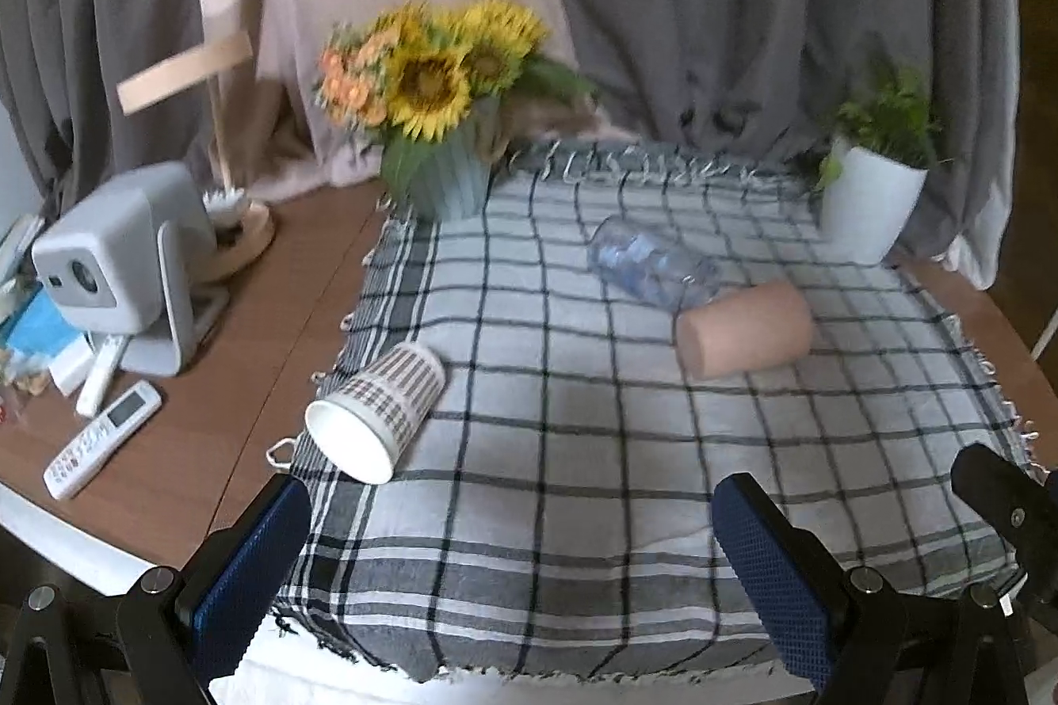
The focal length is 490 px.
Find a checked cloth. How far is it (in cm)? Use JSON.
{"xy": [540, 529], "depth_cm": 30.4}
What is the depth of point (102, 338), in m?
0.426
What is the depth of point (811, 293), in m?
0.477
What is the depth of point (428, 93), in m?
0.427
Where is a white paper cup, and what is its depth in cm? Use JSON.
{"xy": [364, 425], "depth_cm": 29.4}
